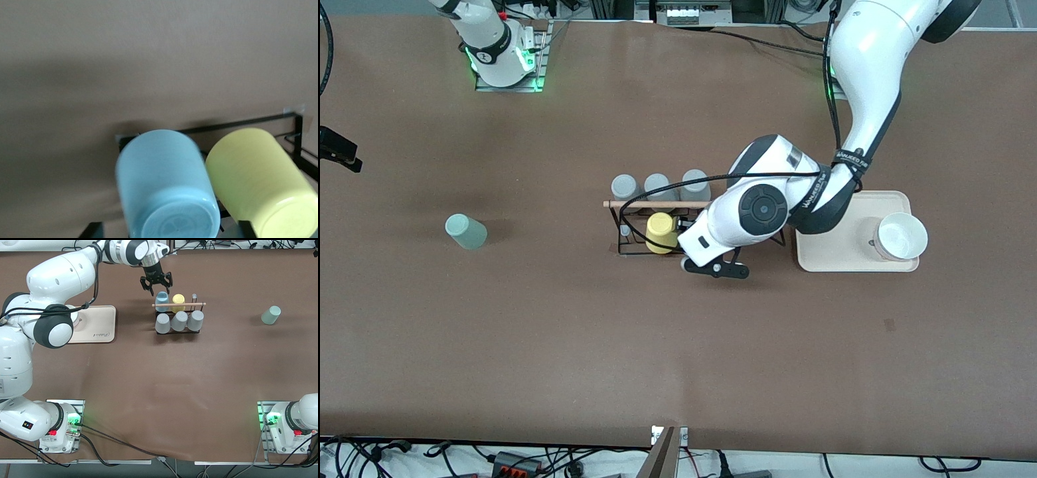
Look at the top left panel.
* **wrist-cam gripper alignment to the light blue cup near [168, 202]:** Left: 0cm, then up: 2cm
